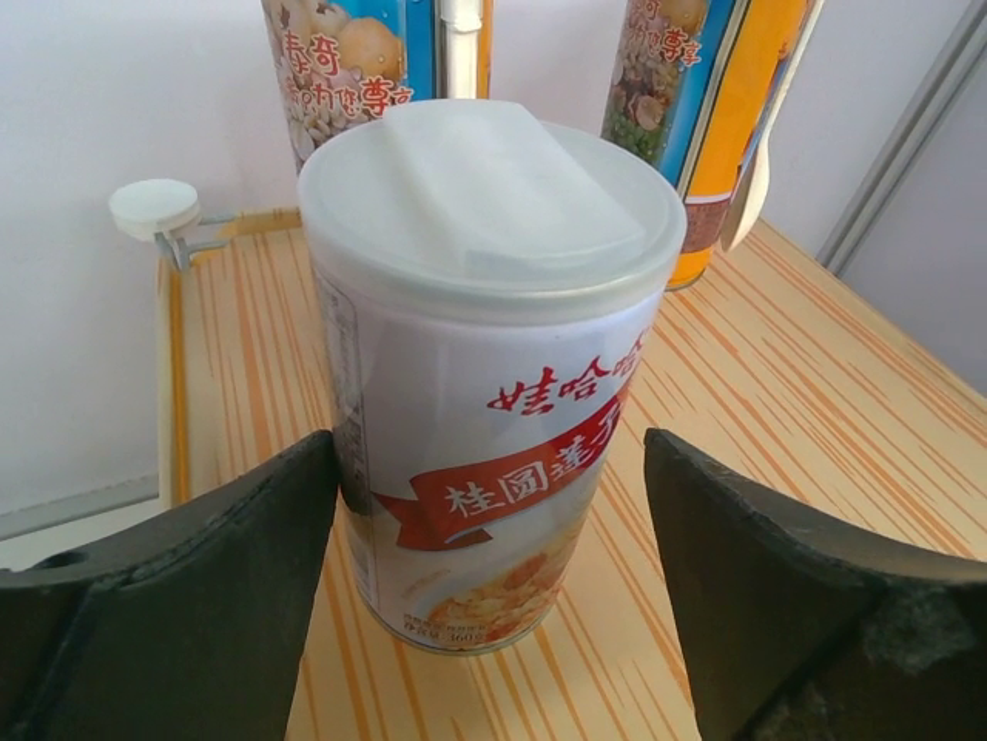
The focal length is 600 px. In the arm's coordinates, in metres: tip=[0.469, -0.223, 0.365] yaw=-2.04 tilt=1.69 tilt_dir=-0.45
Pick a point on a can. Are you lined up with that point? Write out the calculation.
Can: pixel (488, 284)
Spot straight below the gripper: (489, 446)
Offset right in the image ~ -0.007 m
Offset up in the image ~ -0.030 m (measured in the arm's xy plane; from this camera angle, the point appears above the landing spot)
Image right, in the arm's axes = (cos(yaw), sin(yaw)) = (cos(-2.04), sin(-2.04)) = (-0.452, -0.892)
Image up, in the arm's axes = (-sin(yaw), cos(yaw)) = (0.892, -0.452)
Move = offset right * image right + offset up * image up = -0.007 * (-0.452, -0.892) + (-0.030) * (0.892, -0.452) = (-0.024, 0.020) m
Goal = tip + move = (0.469, -0.223) + (-0.024, 0.020) = (0.445, -0.203) m
Distance to move = sqrt((-0.024)**2 + 0.020**2) = 0.031 m
Lined up (within 0.02 m)? 0.031 >= 0.02, so no
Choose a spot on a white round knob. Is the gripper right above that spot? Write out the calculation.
White round knob: pixel (148, 207)
Spot straight below the gripper: (489, 446)
Offset right in the image ~ -0.147 m
Offset up in the image ~ 0.140 m
Image right, in the arm's axes = (cos(yaw), sin(yaw)) = (cos(-2.04), sin(-2.04)) = (-0.452, -0.892)
Image up, in the arm's axes = (-sin(yaw), cos(yaw)) = (0.892, -0.452)
Move = offset right * image right + offset up * image up = -0.147 * (-0.452, -0.892) + 0.140 * (0.892, -0.452) = (0.191, 0.068) m
Goal = tip + move = (0.469, -0.223) + (0.191, 0.068) = (0.660, -0.155) m
Distance to move = sqrt(0.191**2 + 0.068**2) = 0.203 m
Lined up (within 0.02 m)? 0.203 >= 0.02, so no
